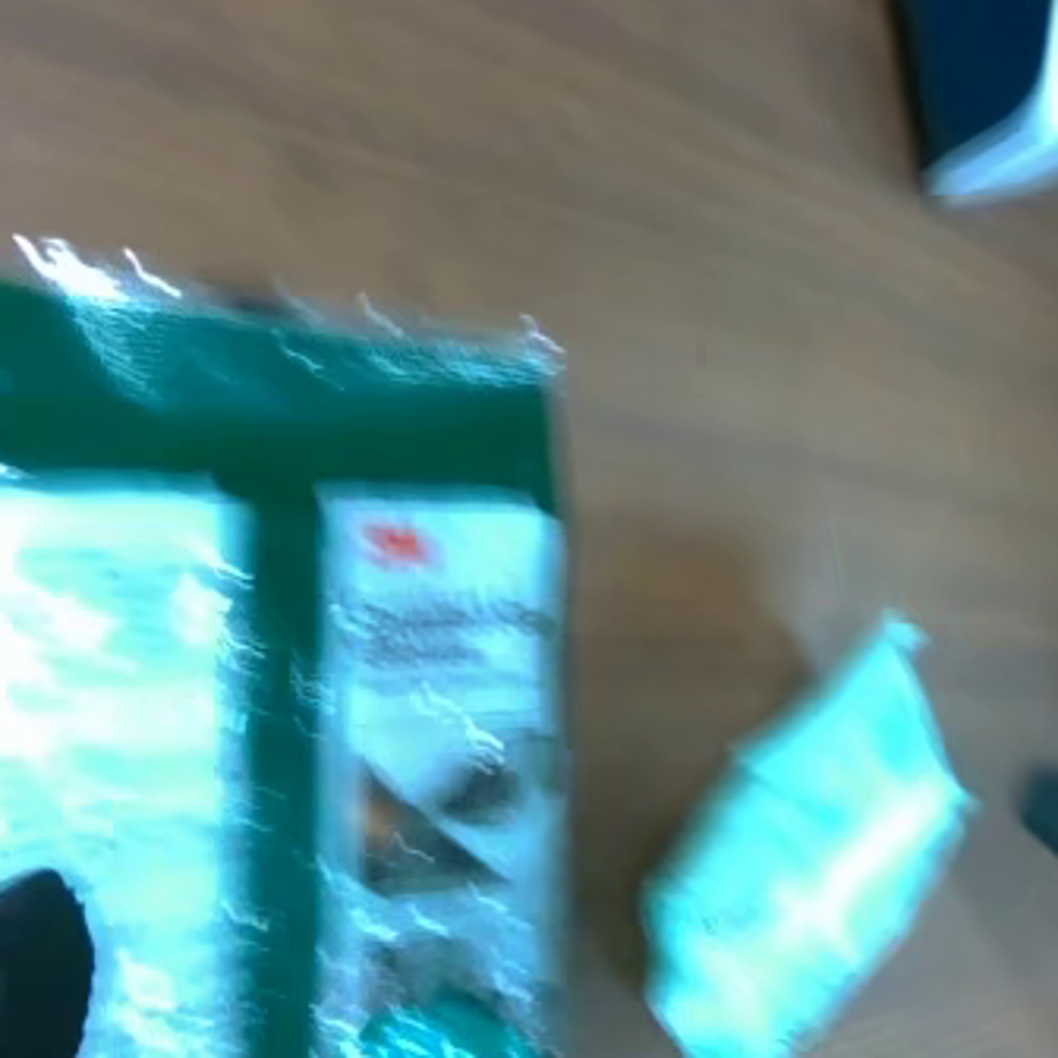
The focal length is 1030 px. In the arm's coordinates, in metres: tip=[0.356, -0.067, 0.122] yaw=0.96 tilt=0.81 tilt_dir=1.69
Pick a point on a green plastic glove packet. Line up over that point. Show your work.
Green plastic glove packet: pixel (221, 596)
Spot straight below the gripper: (206, 763)
Offset right in the picture ~ 0.002 m
Offset up in the picture ~ 0.032 m
Picture right, in the arm's axes = (cos(yaw), sin(yaw)) = (cos(0.96), sin(0.96)) = (0.574, 0.819)
Picture up, in the arm's axes = (-sin(yaw), cos(yaw)) = (-0.819, 0.574)
Move = offset right * picture right + offset up * picture up = 0.002 * (0.574, 0.819) + 0.032 * (-0.819, 0.574) = (-0.025, 0.020) m
Target = tip + move = (0.356, -0.067) + (-0.025, 0.020) = (0.331, -0.047) m
Distance to move = sqrt((-0.025)**2 + 0.020**2) = 0.032 m
Lined up before the move (within 0.02 m)? 0.032 >= 0.02, so no
